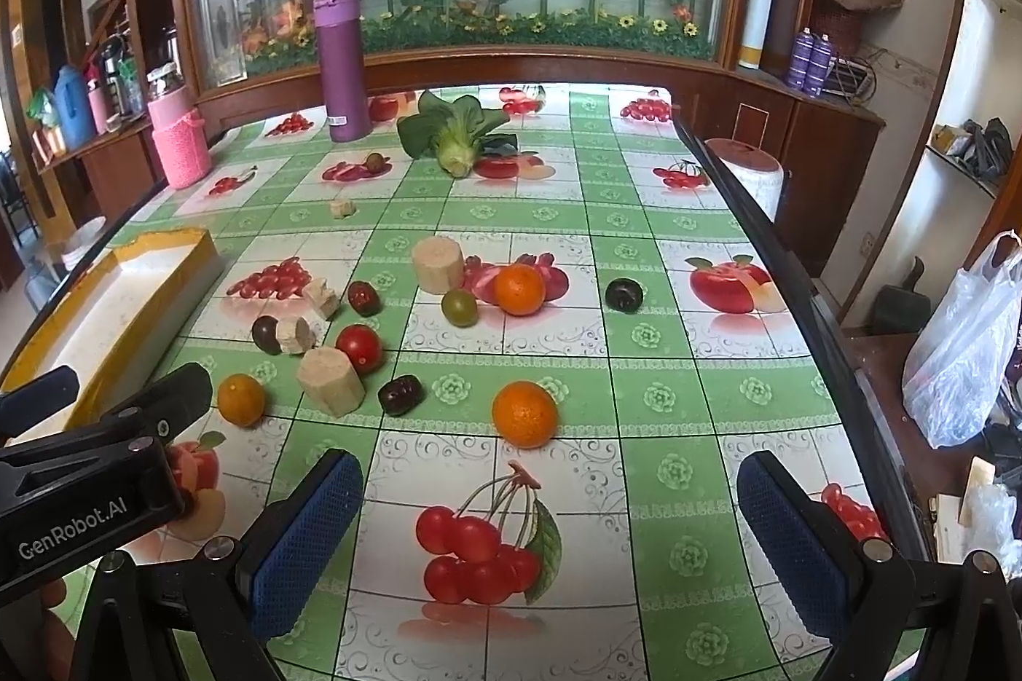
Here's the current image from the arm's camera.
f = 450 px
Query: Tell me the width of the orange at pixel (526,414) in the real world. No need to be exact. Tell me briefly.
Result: The orange at pixel (526,414): about 3 cm.
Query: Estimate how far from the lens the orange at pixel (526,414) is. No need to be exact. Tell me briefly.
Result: Depth: 22 cm.
